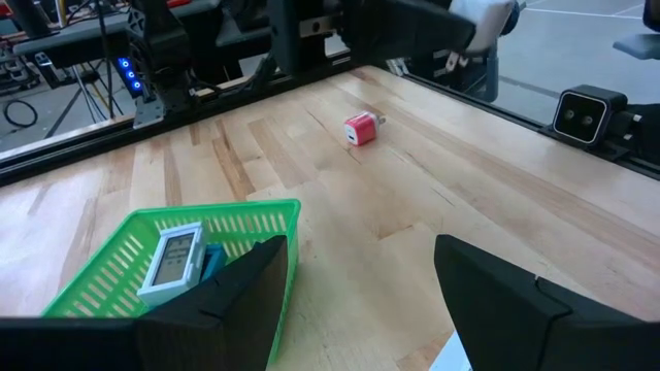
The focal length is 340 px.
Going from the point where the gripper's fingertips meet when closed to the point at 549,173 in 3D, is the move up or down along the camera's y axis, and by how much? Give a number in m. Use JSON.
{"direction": "up", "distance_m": 0.033}

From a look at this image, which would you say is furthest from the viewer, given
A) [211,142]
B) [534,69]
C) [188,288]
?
[534,69]

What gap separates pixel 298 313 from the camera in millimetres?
238

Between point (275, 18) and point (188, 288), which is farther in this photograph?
point (188, 288)

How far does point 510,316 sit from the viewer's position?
0.226 feet

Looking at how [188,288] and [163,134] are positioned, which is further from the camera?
[163,134]

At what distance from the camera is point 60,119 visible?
3.280 metres

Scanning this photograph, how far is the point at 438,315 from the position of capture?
0.217 m

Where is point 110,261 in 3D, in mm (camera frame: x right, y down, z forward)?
(-167, 55, 249)

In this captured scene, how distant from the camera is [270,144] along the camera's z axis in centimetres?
45.5

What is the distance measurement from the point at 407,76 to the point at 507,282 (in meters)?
0.544

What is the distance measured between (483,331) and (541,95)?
7.927 ft

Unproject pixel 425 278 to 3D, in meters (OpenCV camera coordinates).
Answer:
(0.067, 0.065, 0.241)

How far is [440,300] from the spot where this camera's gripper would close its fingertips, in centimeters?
14.4

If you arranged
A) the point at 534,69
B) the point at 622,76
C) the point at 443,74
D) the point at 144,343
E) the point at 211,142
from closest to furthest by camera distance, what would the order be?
the point at 144,343 < the point at 211,142 < the point at 443,74 < the point at 622,76 < the point at 534,69

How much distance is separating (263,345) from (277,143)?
39.0 cm

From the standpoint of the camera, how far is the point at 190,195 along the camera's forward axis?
39.1 cm

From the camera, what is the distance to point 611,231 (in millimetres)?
245

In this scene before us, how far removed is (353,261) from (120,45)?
2.689ft

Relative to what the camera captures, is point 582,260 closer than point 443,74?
Yes

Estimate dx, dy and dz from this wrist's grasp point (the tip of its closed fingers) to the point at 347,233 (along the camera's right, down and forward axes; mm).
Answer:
(2, 20, 184)

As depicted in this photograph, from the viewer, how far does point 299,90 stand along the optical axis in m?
0.603

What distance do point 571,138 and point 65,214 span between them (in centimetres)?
57.5

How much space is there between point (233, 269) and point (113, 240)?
22.9 centimetres

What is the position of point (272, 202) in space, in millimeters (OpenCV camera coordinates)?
(-45, 10, 252)

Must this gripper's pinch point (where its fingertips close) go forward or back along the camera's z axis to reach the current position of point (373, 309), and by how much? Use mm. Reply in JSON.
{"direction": "forward", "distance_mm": 119}

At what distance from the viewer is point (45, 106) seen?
3.750 m
